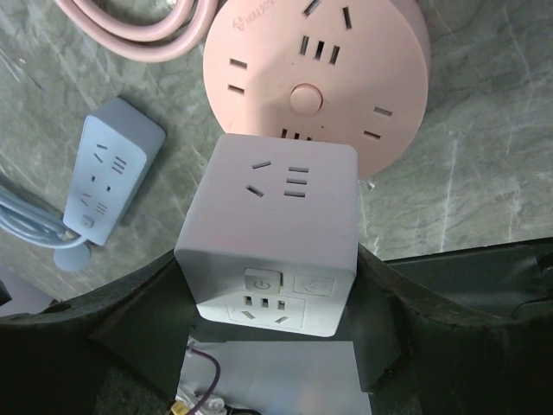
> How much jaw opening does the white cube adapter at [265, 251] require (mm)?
approx. 58 mm
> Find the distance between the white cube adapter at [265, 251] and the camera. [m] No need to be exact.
approx. 0.11 m
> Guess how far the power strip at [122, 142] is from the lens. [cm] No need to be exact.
approx. 21 cm
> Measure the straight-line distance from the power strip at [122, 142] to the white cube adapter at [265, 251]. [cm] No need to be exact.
approx. 15 cm
